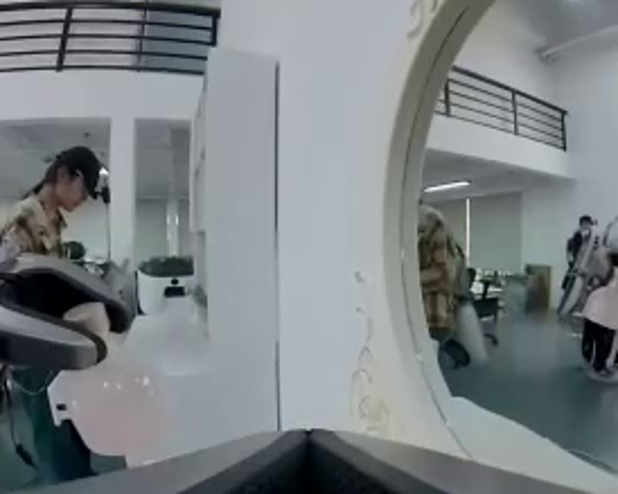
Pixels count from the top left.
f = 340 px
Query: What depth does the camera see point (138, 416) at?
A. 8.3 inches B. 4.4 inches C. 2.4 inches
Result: A. 8.3 inches
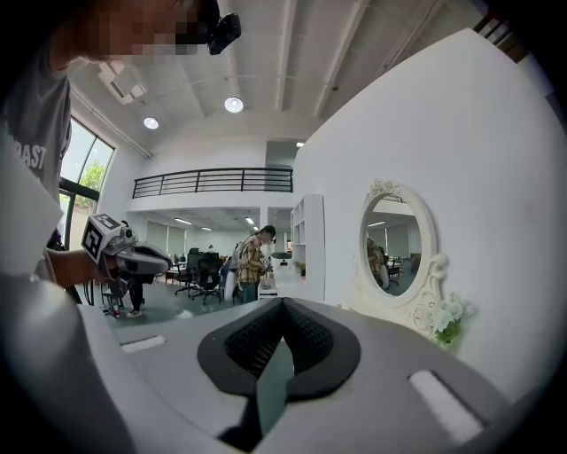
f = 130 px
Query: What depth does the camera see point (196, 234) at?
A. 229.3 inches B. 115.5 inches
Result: A. 229.3 inches
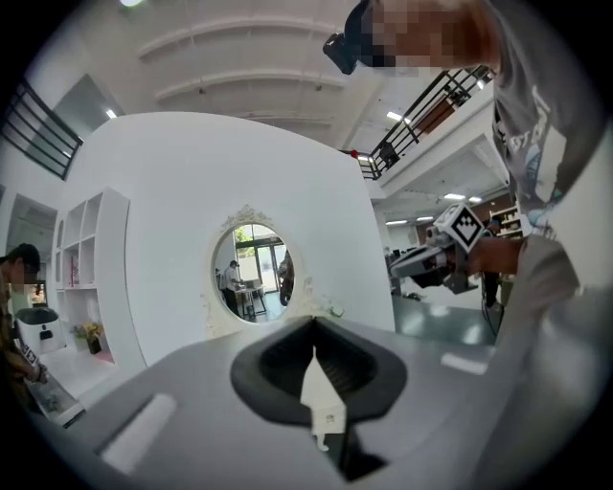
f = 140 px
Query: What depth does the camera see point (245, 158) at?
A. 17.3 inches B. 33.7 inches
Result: B. 33.7 inches
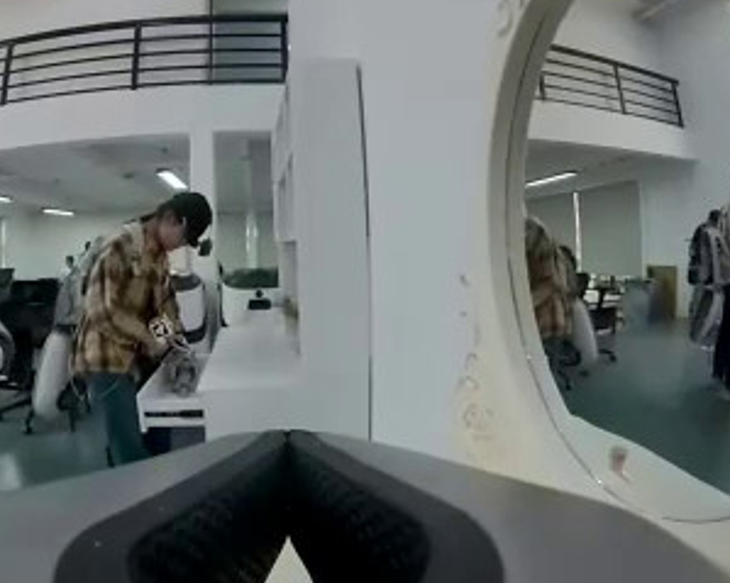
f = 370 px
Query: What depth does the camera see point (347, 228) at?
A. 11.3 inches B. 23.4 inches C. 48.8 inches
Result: C. 48.8 inches
